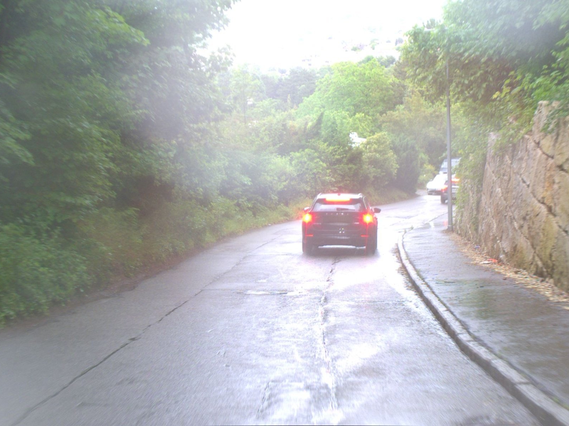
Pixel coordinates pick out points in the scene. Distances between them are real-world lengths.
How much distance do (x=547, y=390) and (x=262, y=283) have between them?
11.5 m

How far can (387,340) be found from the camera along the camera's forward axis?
1259cm

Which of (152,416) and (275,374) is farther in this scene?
(275,374)

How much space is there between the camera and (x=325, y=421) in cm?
833

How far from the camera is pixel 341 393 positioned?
9539 millimetres

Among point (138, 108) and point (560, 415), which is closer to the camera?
point (560, 415)

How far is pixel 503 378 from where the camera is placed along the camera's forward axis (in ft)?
32.8

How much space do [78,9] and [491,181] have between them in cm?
1435

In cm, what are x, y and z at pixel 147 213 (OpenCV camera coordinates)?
(-293, 1, 2618)

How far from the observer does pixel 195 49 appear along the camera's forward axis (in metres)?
27.0

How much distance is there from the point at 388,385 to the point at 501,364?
101cm

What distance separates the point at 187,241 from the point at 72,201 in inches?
423

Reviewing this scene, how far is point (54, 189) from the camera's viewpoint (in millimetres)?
17318

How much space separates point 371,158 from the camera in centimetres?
6282

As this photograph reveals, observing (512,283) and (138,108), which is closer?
(512,283)

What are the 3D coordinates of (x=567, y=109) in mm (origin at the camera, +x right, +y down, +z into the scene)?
(4059, -1474, 17426)

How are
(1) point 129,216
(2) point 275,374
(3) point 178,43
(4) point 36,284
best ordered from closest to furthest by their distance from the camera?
1. (2) point 275,374
2. (4) point 36,284
3. (1) point 129,216
4. (3) point 178,43

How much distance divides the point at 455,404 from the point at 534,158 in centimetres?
1169

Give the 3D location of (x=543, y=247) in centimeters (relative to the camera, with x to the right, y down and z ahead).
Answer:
(387, 51, 1813)

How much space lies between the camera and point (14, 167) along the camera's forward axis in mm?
16820

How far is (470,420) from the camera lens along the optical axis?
8.30m

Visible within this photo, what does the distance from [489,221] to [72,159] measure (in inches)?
527

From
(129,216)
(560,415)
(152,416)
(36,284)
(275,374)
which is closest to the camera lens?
(560,415)
